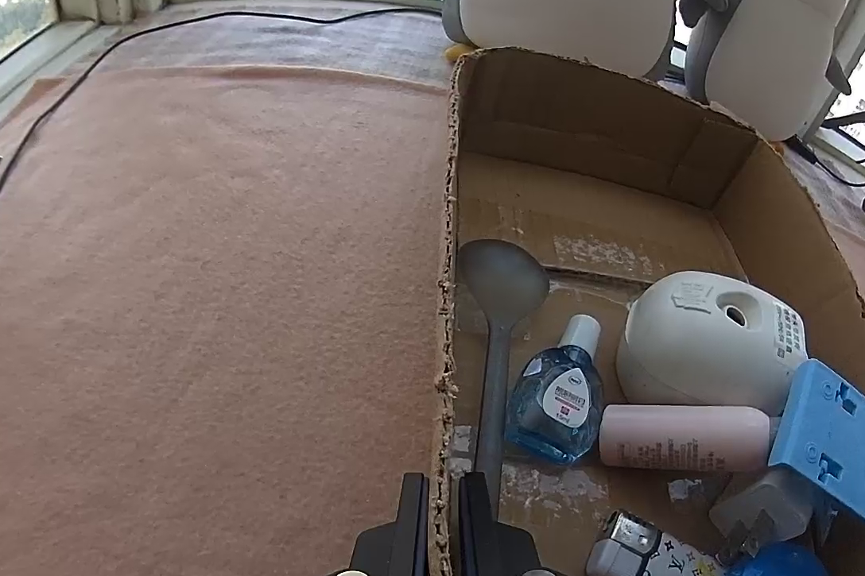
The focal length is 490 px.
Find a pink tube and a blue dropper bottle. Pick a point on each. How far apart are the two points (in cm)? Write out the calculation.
Pink tube: pixel (683, 435), depth ~ 13.3 cm
Blue dropper bottle: pixel (556, 396), depth ~ 14.7 cm
Gap in the image plane ~ 3.9 cm
Depth gap = 14.7 - 13.3 = 1.4 cm
Total distance = sqrt(gap in the image plane**2 + depth gap**2) = sqrt(3.9**2 + 1.4**2) = 4.1 cm
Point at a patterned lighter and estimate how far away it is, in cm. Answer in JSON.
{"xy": [659, 560], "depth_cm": 12.6}
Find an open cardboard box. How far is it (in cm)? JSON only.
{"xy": [612, 110], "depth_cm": 21.1}
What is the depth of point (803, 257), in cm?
17.9
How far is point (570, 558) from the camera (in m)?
0.135
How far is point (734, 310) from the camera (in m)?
0.144
